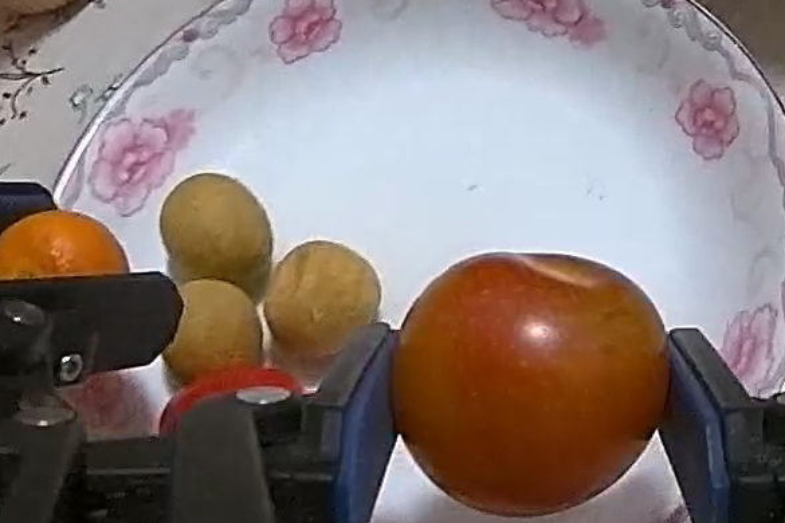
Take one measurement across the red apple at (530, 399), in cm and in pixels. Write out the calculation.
Physical size: about 3.5 cm
Edges: (530, 254), (530, 516)
Apparent size = 516 - 254 = 262 px
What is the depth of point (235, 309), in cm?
21.6
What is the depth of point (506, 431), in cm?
12.0
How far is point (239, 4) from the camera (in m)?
0.262
